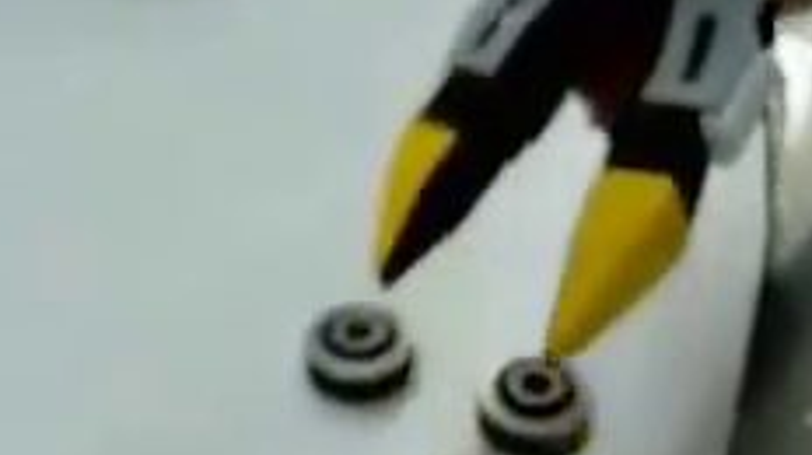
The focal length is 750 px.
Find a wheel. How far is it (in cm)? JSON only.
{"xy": [355, 348], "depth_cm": 28.3}
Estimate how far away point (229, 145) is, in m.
0.454
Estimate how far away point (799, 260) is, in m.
0.323
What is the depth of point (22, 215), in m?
0.404
